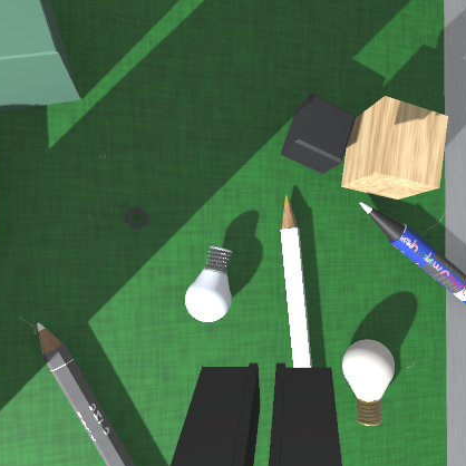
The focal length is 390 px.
The gap from the gripper tips to the bulb at column 368, row 377 is around 12.4 cm.
My fingers reach the cube at column 395, row 149 once I move 5.5 cm right, 2.9 cm up and 13.2 cm forward.
Relative to where the gripper currently aims, the nut at column 136, row 211 lies 7.1 cm left and 0.5 cm up.
Lining up the fingers on the block at column 318, row 134 means moving them 1.7 cm right and 3.6 cm up.
In the left-right direction, the bulb at column 211, row 289 is displaced from the claw by 3.4 cm left.
